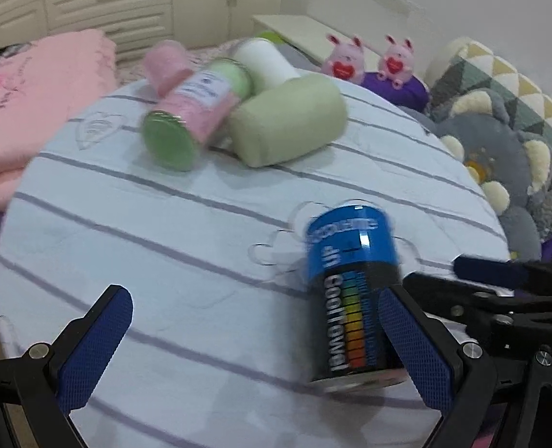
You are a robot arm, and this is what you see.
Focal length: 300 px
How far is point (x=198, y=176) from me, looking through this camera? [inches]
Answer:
Around 10.5 inches.
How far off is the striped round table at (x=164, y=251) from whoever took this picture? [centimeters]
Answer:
Looks like 21.5 centimeters.
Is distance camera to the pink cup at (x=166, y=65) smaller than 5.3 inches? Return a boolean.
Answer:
false
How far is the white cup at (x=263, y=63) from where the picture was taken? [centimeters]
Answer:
Maybe 31.4 centimeters.
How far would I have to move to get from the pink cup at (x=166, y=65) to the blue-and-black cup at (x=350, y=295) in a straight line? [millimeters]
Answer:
~316 millimeters
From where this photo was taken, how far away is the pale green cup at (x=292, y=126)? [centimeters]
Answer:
Somewhere near 25.2 centimeters.
